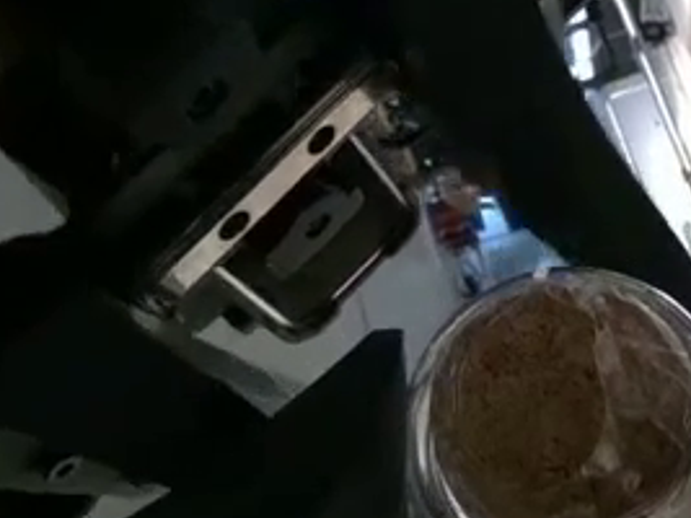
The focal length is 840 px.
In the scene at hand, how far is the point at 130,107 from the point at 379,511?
0.072 metres

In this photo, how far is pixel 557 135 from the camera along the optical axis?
0.352ft

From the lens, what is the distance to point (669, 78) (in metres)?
4.510

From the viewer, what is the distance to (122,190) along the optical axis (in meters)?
0.130

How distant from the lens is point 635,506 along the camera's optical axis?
0.085m

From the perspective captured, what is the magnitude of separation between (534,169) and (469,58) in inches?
0.66

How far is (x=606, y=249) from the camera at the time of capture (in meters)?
0.107

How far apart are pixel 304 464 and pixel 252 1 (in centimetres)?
8.0

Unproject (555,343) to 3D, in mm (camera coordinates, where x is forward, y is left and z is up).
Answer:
(91, -23, -9)

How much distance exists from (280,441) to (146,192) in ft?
0.215

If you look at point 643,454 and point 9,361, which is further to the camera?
point 9,361

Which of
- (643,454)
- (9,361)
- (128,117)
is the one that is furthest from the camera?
(128,117)

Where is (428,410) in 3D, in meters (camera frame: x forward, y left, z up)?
(0.095, -0.009, -0.017)

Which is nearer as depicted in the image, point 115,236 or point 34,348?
point 34,348

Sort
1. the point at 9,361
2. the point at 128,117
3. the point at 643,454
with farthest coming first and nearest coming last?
the point at 128,117
the point at 9,361
the point at 643,454

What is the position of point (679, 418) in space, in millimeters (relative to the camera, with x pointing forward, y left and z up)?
(86, -36, -17)

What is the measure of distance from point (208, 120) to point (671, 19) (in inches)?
192.41

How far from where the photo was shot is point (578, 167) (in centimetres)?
10.7

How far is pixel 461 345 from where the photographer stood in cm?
9.5

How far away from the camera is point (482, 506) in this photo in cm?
9.0

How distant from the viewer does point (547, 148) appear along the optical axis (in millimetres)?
107
